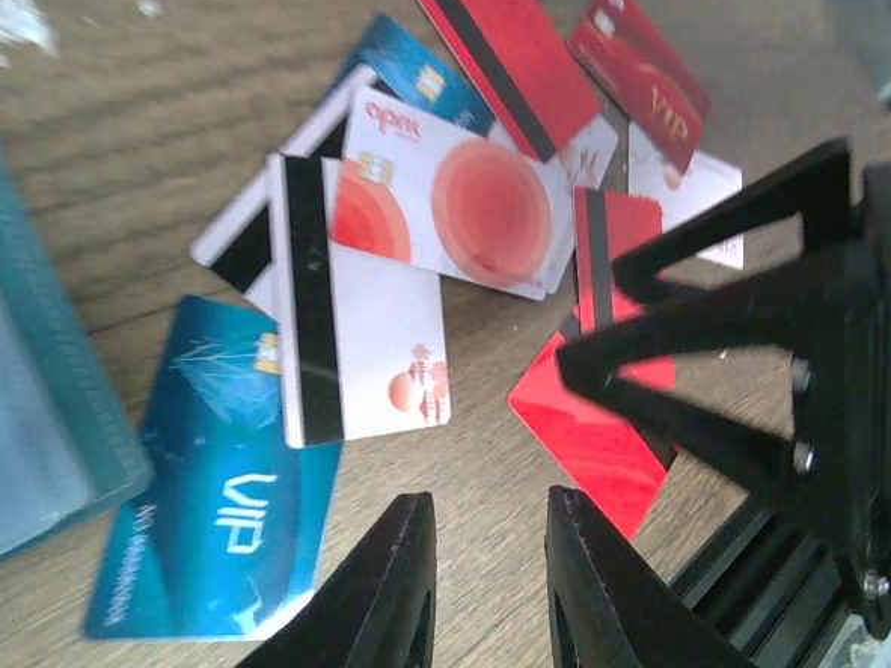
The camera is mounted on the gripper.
Is the right half of the image free of the glossy blue plastic card at pixel (213, 554)?
yes
If a cursor that belongs on the red circle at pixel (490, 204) sat on the glossy blue plastic card at pixel (213, 554) instead, which way would it be off, right or left?
left
Viewing this photo on a small screen that starts at the top and scrolls down, which of the glossy blue plastic card at pixel (213, 554) or the red circle comes into view last?
the glossy blue plastic card
